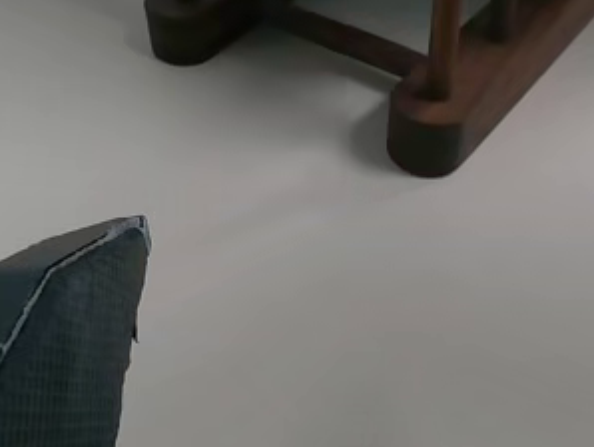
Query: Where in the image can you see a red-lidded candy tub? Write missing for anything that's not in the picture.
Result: missing
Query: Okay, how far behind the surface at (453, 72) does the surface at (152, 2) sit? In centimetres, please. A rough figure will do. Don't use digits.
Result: Four centimetres
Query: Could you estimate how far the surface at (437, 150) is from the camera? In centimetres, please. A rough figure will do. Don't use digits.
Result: Twenty-one centimetres
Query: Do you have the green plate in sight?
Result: No
